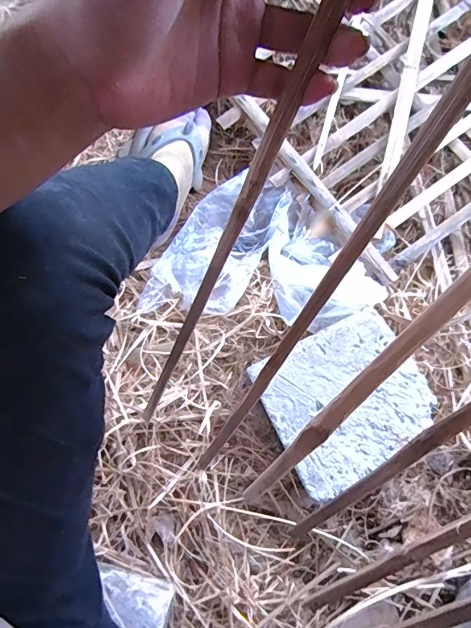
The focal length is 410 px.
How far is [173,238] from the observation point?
0.701 meters

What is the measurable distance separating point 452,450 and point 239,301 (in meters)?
0.366

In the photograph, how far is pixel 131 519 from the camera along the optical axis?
22.60 inches

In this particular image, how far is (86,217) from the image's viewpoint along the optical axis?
0.296m

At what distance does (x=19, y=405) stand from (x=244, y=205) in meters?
0.191

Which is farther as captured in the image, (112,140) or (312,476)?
(112,140)

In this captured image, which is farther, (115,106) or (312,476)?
(312,476)

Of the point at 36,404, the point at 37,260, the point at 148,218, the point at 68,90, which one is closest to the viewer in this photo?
the point at 68,90

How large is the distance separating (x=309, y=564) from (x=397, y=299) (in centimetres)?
39.7

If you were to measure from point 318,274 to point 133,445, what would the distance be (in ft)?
1.240

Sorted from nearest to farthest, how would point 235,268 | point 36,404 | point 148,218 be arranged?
point 36,404
point 148,218
point 235,268

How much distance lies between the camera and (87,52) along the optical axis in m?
0.158

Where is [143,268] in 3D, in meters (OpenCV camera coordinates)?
(-0.152, -0.075, 0.677)

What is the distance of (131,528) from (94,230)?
0.452 meters

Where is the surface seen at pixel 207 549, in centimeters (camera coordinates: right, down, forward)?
(-3.9, 32.4, 56.7)

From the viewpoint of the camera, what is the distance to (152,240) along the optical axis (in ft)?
1.618

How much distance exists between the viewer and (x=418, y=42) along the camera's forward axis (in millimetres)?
675

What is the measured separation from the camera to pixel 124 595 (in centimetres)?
48.4

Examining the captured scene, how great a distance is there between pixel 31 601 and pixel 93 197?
0.354m

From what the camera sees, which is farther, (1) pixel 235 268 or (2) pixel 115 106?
(1) pixel 235 268

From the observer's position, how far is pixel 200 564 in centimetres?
56.1

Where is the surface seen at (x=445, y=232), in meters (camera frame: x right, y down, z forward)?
(0.328, -0.126, 0.641)

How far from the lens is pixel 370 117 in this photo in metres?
0.693
